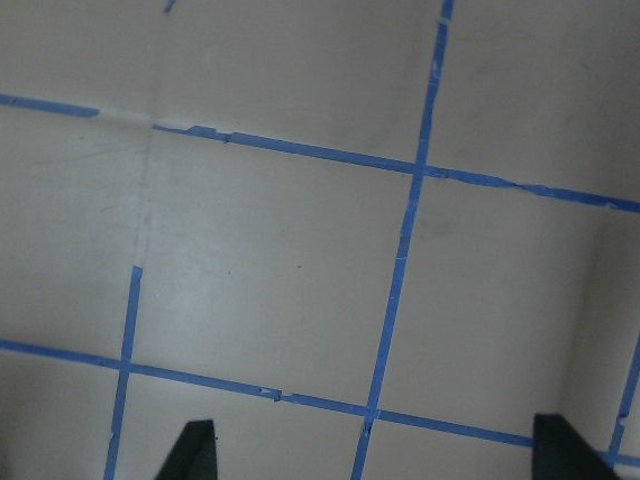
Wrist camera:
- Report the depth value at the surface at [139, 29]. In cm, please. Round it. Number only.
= 48
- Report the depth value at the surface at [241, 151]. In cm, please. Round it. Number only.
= 48
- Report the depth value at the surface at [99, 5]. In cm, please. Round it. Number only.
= 47
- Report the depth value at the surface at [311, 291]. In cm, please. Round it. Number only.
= 49
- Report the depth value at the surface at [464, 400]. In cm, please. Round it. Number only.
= 50
